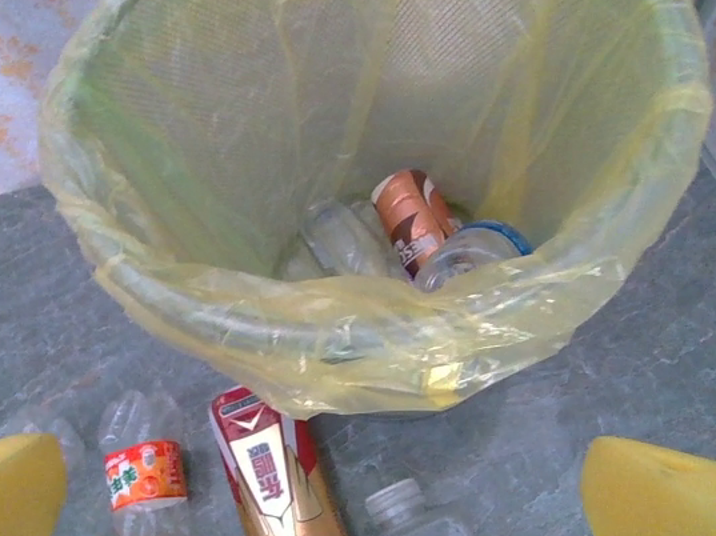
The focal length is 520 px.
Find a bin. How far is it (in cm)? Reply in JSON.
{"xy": [238, 87], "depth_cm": 34.5}
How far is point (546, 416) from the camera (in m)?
0.399
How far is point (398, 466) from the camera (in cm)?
40.2
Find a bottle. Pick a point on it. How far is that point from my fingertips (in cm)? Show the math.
Where the fingertips would meet: at (323, 459), depth ~ 9.3 cm
Bottle: at (139, 435), depth ~ 39.6 cm
Forward = object depth - fingertip depth = 39.6 - 9.3 = 30.3 cm
Right of the fingertips ~ -13.9 cm
Down from the fingertips ~ 9.6 cm
Distance = sqrt(forward**2 + right**2 + down**2) = sqrt(30.3**2 + (-13.9)**2 + 9.6**2) = 34.7 cm
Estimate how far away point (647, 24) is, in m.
0.202
